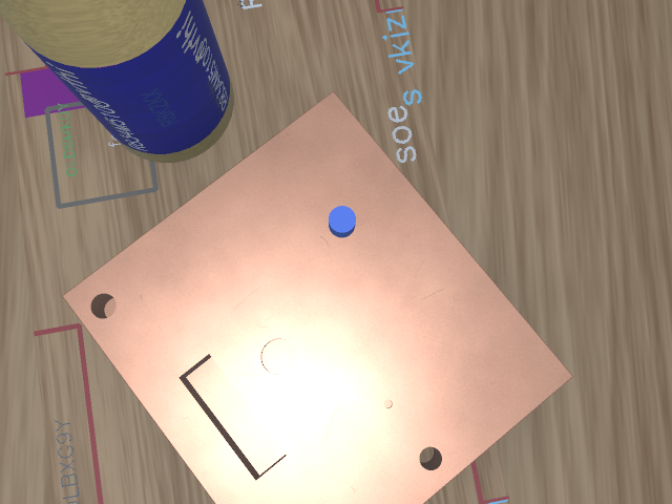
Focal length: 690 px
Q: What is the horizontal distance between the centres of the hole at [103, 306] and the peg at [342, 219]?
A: 11.6 centimeters
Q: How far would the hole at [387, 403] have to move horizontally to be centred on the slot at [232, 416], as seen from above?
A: 7.0 centimeters
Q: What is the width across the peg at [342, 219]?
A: 1.2 centimeters
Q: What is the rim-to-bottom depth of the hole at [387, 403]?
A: 0.4 centimeters
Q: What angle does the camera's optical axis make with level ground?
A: 80°
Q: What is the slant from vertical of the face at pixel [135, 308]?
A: 90°
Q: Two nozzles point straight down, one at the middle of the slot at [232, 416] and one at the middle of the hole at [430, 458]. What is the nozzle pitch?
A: 9.0 centimeters
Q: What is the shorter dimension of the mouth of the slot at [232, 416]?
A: 1.7 centimeters
